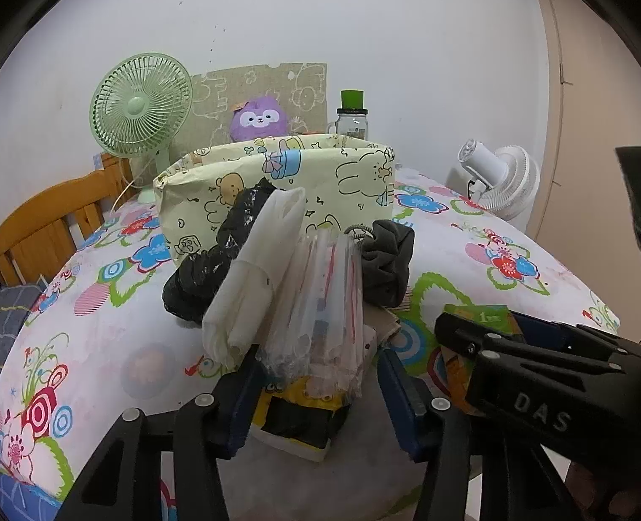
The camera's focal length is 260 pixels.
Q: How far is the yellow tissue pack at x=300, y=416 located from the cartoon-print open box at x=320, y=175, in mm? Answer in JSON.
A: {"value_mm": 161}
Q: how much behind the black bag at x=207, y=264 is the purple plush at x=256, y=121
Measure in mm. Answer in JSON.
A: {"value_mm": 367}
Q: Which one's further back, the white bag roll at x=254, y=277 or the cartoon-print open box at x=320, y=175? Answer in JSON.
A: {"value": "cartoon-print open box"}
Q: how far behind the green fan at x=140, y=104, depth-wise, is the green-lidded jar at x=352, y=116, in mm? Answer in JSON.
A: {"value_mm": 212}
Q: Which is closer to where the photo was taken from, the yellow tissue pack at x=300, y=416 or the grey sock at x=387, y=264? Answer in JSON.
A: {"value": "yellow tissue pack"}
